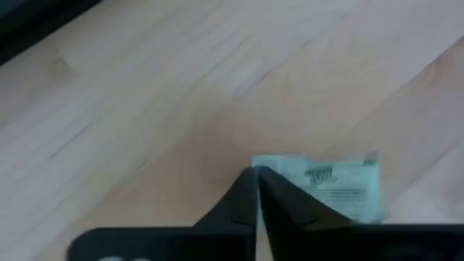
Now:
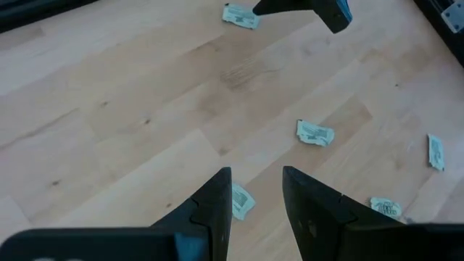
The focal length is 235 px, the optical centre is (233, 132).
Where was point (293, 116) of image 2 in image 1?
out of view
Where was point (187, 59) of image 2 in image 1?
[413, 90]
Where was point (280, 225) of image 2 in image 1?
out of view
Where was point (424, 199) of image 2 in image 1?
out of view
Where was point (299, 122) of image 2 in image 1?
out of view
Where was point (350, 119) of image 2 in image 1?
out of view
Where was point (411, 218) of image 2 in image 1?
out of view
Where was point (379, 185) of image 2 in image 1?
out of view
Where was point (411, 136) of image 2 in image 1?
out of view
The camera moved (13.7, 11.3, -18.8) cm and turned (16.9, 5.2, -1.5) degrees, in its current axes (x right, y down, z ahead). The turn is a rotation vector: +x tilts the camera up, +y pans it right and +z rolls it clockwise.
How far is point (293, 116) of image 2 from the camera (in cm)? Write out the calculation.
In image 1: out of view, so can't triangulate
Estimated depth ≈ 33.6 cm
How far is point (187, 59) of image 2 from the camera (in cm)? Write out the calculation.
In image 1: (413, 90)
Lens distortion: small
Without the rotation = (413, 90) rotated by (-16.9, -5.2, 1.5) degrees = (380, 165)
Shift in x = 380 − 187 = 193 px
Pixels from centre = 380 − 233 = 147 px
Depth = (focal length × move right − pixels from centre × move ahead) ÷ shift = (235 × 13.7 − 147 × (-18.8)) ÷ 193 = (3219.5 − (-2763.6)) ÷ 193 = 5983.1 ÷ 193 = 31.0 cm
